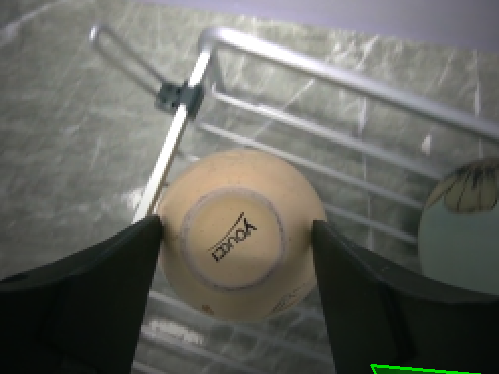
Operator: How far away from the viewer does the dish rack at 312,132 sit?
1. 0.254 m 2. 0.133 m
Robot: 1.
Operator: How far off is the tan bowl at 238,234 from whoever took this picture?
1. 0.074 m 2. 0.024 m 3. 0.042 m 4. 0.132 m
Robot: 4.
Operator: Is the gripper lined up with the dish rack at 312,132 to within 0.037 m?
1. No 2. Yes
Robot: 1.
